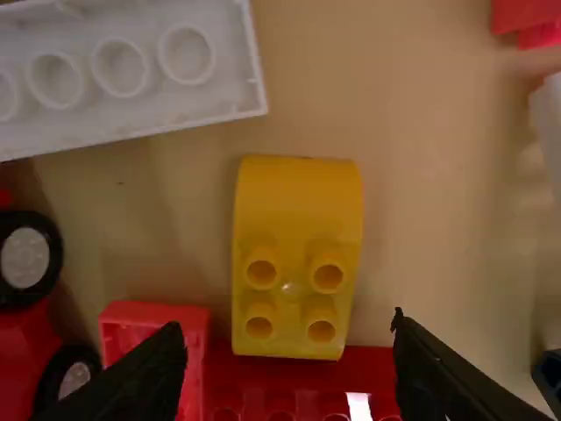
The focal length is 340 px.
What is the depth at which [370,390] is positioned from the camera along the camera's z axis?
10.5 cm

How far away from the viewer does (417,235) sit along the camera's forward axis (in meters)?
0.11

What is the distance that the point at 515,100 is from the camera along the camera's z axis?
92 millimetres

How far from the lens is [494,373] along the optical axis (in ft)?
0.41

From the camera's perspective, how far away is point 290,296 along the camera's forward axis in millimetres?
92

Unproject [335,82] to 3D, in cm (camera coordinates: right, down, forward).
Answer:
(1.3, -3.5, 9.1)

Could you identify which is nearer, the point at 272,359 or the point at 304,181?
the point at 304,181

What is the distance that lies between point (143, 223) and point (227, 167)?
0.03 metres

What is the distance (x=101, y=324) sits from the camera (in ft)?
0.34

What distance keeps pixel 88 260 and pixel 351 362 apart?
0.305ft

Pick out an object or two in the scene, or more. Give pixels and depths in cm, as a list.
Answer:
- red brick [273,378]: 10.6 cm
- yellow curved block [298,206]: 8.6 cm

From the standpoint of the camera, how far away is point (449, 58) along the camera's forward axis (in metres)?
0.09

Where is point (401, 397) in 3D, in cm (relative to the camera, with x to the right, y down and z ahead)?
(2.9, 4.8, 8.8)

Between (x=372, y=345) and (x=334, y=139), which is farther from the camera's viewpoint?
(x=372, y=345)

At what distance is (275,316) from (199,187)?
4.4cm

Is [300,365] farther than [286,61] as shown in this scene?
Yes

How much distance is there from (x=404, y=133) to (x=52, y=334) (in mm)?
122

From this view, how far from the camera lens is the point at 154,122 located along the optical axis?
3.40 inches
